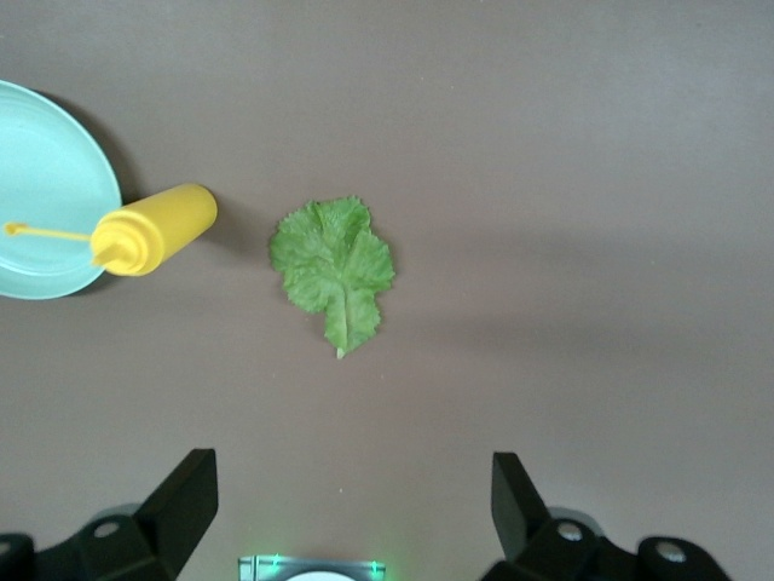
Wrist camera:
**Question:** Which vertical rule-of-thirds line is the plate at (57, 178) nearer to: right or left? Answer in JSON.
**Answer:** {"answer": "left"}

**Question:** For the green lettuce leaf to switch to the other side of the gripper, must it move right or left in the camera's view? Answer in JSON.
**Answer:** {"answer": "right"}

